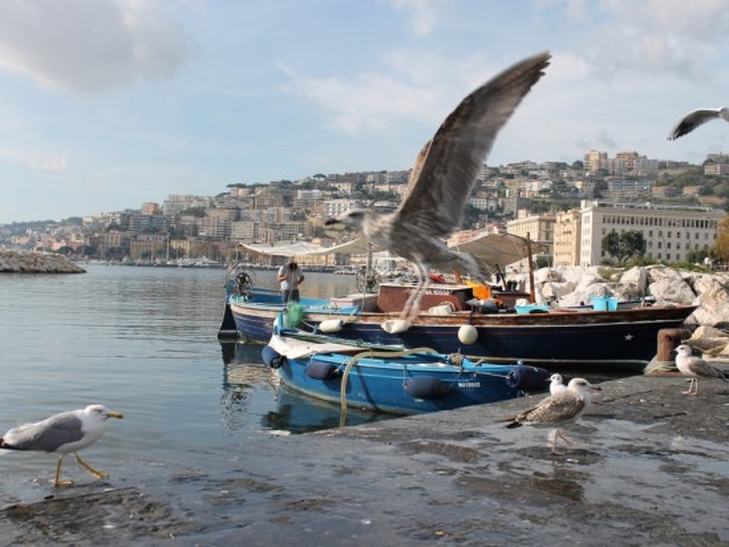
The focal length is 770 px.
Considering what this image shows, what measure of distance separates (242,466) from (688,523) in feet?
8.60

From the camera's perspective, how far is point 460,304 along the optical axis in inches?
705

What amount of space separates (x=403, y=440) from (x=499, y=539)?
239 centimetres

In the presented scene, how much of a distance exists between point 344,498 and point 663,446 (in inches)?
108

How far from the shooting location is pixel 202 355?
65.3 ft

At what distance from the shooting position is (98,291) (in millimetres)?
50853

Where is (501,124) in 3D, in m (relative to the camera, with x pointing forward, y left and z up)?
(5.63, -1.00, 1.09)

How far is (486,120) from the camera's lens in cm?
567

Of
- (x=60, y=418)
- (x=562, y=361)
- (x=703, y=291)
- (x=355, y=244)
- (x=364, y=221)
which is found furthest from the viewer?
(x=703, y=291)

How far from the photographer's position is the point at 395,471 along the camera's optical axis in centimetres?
477

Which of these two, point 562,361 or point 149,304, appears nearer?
point 562,361

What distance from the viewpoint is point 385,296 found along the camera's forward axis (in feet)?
62.5

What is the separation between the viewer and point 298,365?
13056 millimetres

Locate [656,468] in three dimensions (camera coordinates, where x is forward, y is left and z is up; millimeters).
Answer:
(4960, -1887, -1257)

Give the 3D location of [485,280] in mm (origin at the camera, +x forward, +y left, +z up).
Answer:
(6571, -1030, -62)

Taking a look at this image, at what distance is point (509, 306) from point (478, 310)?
3.96m

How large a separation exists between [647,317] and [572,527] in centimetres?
1357

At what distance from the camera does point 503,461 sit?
5112 mm

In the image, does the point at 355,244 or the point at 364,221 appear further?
the point at 355,244

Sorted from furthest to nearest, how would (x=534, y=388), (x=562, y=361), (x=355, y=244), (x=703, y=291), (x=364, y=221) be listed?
1. (x=703, y=291)
2. (x=355, y=244)
3. (x=562, y=361)
4. (x=534, y=388)
5. (x=364, y=221)

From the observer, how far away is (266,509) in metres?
3.94

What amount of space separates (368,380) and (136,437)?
10.8 feet

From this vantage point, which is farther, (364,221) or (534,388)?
(534,388)
